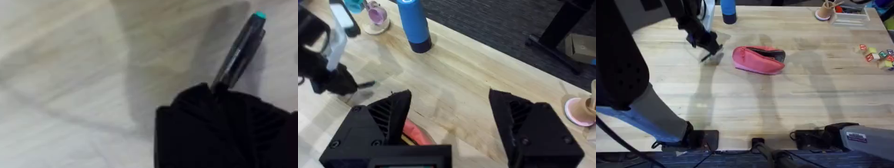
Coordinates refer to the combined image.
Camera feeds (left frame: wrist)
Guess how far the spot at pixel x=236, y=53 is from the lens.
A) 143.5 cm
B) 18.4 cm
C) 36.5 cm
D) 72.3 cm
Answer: B
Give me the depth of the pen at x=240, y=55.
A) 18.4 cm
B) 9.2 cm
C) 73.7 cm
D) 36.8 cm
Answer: A
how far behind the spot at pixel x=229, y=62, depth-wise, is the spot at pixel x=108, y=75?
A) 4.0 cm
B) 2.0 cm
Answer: A
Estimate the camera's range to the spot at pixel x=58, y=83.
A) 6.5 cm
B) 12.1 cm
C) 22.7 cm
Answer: C
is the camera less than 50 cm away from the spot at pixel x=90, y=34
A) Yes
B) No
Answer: A
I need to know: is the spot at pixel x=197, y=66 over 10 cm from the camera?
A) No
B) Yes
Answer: B
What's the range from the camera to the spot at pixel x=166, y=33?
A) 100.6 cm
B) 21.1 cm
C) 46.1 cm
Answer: B
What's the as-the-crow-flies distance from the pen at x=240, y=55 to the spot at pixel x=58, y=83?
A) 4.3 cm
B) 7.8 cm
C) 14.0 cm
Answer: C
